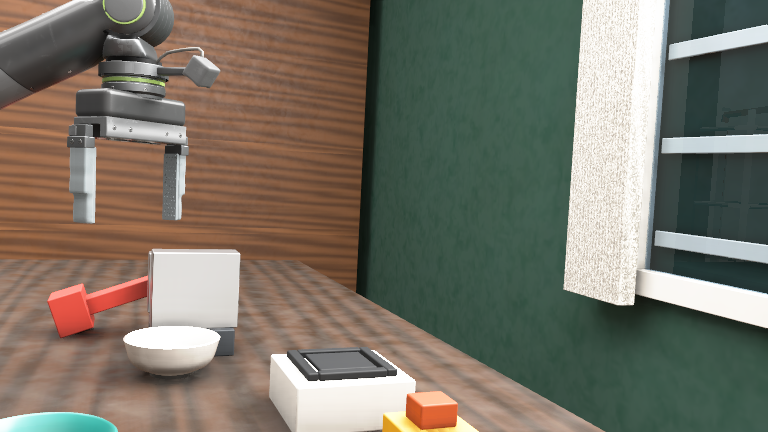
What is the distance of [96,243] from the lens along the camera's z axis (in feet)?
8.308

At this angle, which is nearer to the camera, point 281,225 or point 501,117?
point 501,117

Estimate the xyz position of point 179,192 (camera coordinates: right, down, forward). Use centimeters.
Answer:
(-23.1, -2.7, 79.2)

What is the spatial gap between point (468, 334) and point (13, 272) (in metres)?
1.233

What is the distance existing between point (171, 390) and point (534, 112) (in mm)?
1291

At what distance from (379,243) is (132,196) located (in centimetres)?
95.7

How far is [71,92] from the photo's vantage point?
2.466m

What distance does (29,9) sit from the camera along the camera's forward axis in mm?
2400

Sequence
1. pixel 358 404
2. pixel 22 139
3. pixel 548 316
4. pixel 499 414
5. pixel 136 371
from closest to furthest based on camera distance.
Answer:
pixel 358 404
pixel 499 414
pixel 136 371
pixel 548 316
pixel 22 139

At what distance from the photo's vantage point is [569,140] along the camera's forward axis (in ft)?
5.456

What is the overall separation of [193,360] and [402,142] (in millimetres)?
1909

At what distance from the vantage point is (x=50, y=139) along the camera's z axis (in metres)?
2.453

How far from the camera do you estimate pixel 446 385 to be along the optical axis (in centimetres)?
84.1

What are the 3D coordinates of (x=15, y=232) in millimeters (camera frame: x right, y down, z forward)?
(-1279, 57, 2436)

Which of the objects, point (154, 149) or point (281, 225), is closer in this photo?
point (154, 149)

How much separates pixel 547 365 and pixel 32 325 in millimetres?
1167

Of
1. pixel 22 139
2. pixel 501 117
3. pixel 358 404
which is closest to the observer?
pixel 358 404

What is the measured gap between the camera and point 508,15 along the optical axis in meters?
1.939

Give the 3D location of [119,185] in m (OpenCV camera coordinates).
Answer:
(-0.959, -0.111, 2.545)

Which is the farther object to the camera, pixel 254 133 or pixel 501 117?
pixel 254 133

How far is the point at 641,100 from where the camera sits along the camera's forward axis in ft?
4.439

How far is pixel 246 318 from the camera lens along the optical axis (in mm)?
1153

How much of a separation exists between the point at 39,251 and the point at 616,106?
201.8 cm
